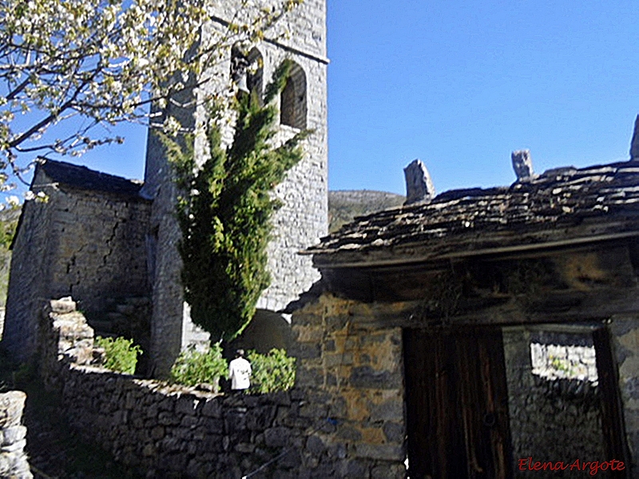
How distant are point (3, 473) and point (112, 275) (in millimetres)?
8777

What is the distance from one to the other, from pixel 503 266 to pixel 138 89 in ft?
13.0

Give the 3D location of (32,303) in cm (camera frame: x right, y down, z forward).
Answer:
(-665, 149, 1222)

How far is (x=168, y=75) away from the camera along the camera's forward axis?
5.86 m

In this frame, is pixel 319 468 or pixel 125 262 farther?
pixel 125 262

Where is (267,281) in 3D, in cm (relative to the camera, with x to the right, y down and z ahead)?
(-95, 77, 970)

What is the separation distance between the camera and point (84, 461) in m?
6.73

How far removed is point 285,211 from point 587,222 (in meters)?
10.0

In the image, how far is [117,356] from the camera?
341 inches

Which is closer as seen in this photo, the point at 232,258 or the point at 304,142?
the point at 232,258

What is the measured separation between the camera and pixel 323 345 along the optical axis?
5.01 m

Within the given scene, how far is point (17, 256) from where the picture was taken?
1562cm

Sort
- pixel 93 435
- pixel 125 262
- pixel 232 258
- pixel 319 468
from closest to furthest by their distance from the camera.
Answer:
pixel 319 468 → pixel 93 435 → pixel 232 258 → pixel 125 262

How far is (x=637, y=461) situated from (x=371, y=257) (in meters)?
2.38

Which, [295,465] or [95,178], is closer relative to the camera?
[295,465]

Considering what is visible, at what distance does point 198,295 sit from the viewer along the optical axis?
908 cm

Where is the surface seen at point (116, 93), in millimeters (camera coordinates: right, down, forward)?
(-2054, -1473, 5332)

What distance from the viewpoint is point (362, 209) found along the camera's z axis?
29.0m

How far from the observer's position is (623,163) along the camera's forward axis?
4.66 meters

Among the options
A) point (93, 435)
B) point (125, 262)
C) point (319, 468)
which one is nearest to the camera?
point (319, 468)

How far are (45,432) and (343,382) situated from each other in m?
5.24

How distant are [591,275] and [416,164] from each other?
11950 millimetres

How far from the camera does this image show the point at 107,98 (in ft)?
17.4
